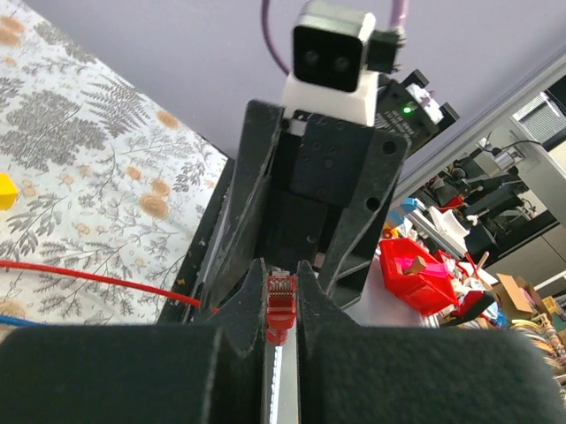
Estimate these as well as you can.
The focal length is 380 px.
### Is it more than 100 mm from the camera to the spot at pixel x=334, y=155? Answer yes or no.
yes

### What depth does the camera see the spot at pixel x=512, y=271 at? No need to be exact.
4351 mm

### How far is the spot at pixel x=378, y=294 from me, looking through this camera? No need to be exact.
764 mm

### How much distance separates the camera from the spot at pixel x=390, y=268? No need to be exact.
804 mm

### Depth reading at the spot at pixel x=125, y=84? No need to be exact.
632 mm

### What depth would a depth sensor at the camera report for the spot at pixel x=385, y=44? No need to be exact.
202 mm

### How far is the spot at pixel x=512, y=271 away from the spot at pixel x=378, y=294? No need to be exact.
4400 mm

